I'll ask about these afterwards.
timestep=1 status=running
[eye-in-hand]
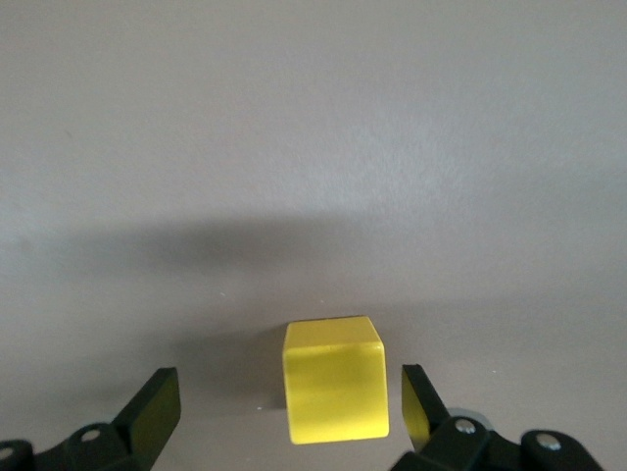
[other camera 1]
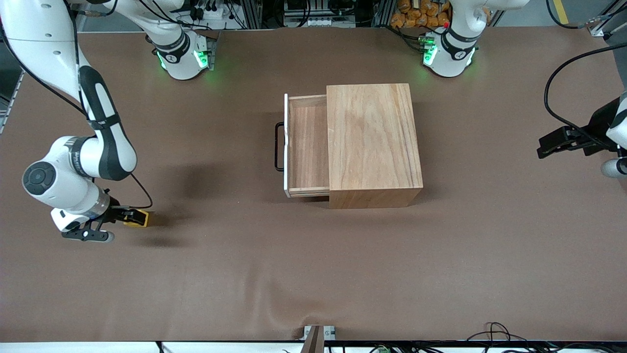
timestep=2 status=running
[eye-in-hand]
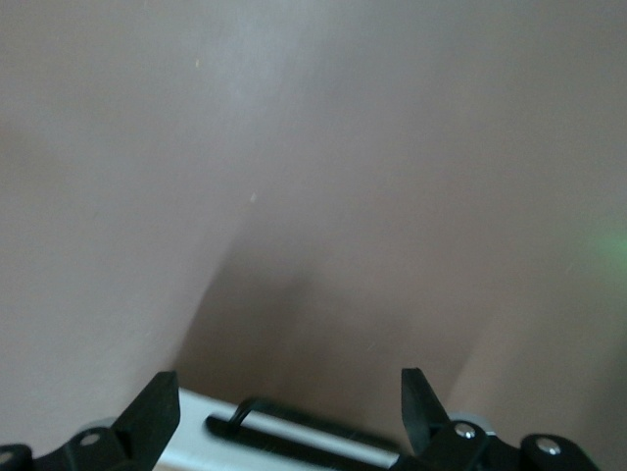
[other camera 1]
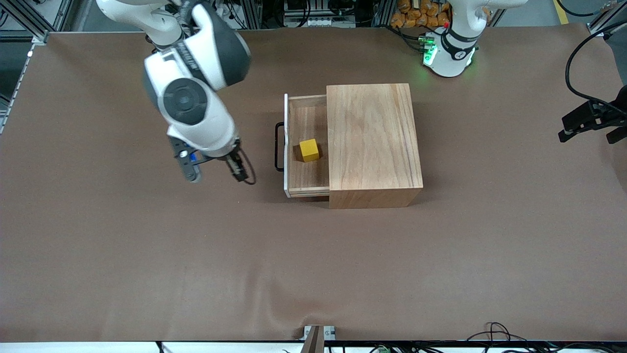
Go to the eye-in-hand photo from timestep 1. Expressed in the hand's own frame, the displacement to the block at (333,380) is 0.020 m right, 0.012 m down and 0.018 m forward.
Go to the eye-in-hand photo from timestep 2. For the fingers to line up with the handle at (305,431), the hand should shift 0.003 m right.
